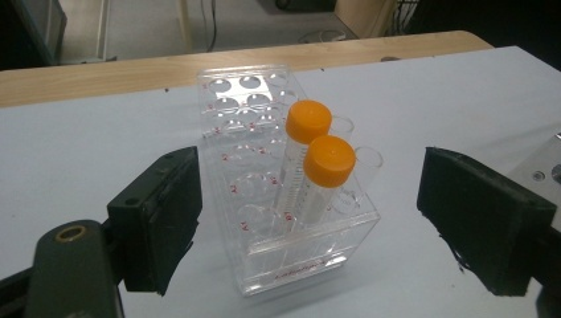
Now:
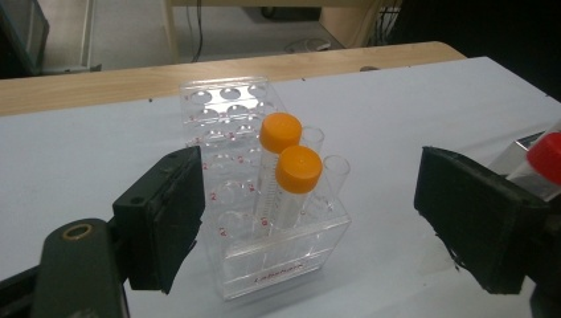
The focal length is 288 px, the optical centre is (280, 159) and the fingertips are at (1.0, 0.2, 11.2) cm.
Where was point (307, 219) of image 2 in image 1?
[333, 214]
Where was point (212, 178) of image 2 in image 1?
[231, 170]
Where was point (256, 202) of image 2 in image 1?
[277, 195]
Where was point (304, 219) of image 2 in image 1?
[330, 214]
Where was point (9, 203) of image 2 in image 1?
[27, 193]
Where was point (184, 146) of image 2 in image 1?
[200, 137]
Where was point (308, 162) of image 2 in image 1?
[341, 153]
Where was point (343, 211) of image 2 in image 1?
[371, 207]
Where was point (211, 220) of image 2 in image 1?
[229, 213]
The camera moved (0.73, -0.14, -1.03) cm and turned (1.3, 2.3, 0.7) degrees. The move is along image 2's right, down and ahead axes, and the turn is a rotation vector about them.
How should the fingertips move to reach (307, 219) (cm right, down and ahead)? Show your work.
Match in image 1: (333, 214)
Lens distortion: small
With the camera's turn undone = (333, 214) rotated by (-1.3, -2.3, -0.7) degrees = (322, 220)
Parallax in x = 322 - 307 = 15 px
Pixels from centre = 322 - 280 = 42 px
Depth = (focal length * move right - pixels from centre * move ahead) / parallax = (288 * 0.73 - 42 * (-1.03)) / 15 = (210.24 - (-43.26)) / 15 = 253.5 / 15 = 16.9 cm
Right of the camera = (x - centre x) * depth / focal length = (307 - 280) * 16.9 / 288 = 1.6 cm
Down from the camera = (y - centre y) * depth / focal length = (219 - 159) * 16.9 / 288 = 3.5 cm
From the fingertips = (right, down, depth) - fingertips = (1.6, 3.5, 16.9) - (1.0, 0.2, 11.2) = (0.6, 3.3, 5.7) cm
Between the fingers? no
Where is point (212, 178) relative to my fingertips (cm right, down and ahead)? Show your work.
Match in image 1: (231, 170)
Lens distortion: small
With the camera's turn undone = (231, 170) rotated by (-1.3, -2.3, -0.7) degrees = (219, 177)
Parallax in x = 219 - 212 = 7 px, too small to triangulate
Estimated depth ≈ 18.1 cm
Right of the camera = (x - centre x) * depth / focal length = (212 - 280) * 18.1 / 288 = -4.3 cm
Down from the camera = (y - centre y) * depth / focal length = (178 - 159) * 18.1 / 288 = 1.2 cm
From the fingertips = (right, down, depth) - fingertips = (-4.3, 1.2, 18.1) - (1.0, 0.2, 11.2) = (-5.3, 1.0, 6.9) cm
Between the fingers? no
